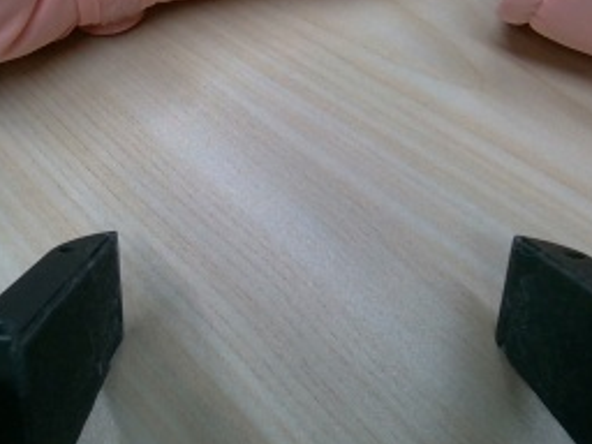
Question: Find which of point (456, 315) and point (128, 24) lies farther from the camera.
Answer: Point (128, 24).

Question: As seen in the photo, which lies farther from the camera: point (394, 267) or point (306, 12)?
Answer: Point (306, 12).

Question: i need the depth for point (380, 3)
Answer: 6.1 inches.

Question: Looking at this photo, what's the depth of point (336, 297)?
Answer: 4.2 inches.

